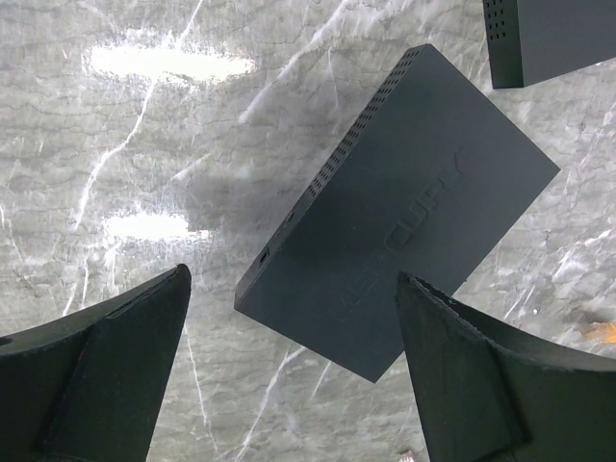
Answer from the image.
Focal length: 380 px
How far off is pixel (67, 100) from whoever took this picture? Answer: 17.7 centimetres
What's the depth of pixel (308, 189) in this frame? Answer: 20.2 centimetres
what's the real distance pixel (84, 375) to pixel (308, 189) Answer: 14.2 centimetres
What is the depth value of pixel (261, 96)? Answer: 18.8 centimetres
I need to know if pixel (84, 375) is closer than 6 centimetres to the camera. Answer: no
